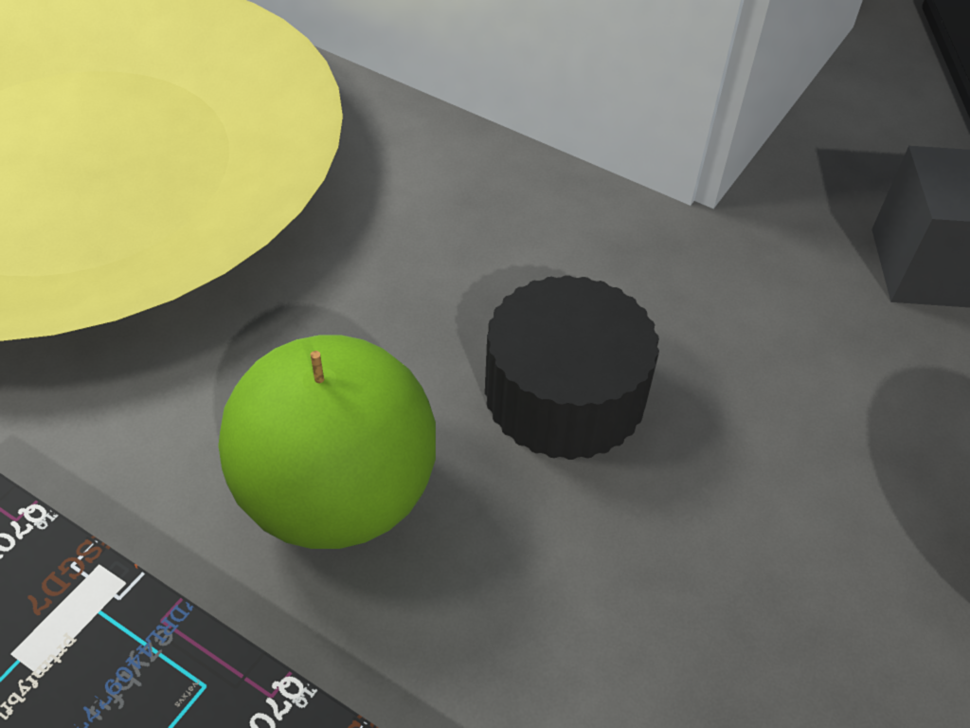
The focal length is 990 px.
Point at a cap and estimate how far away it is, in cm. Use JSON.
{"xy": [569, 366], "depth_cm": 30.0}
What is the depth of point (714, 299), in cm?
35.8
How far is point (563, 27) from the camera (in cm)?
36.9
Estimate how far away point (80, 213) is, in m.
0.372
